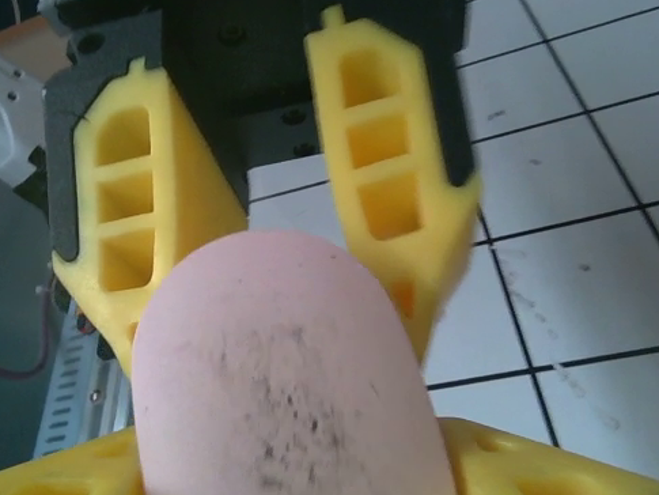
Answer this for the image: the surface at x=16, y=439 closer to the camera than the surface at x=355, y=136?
No.
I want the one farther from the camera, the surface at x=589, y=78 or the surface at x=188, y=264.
The surface at x=589, y=78.
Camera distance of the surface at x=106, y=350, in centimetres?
42 cm.
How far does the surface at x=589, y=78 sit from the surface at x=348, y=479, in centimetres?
47 cm.
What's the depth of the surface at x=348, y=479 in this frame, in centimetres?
7 cm.
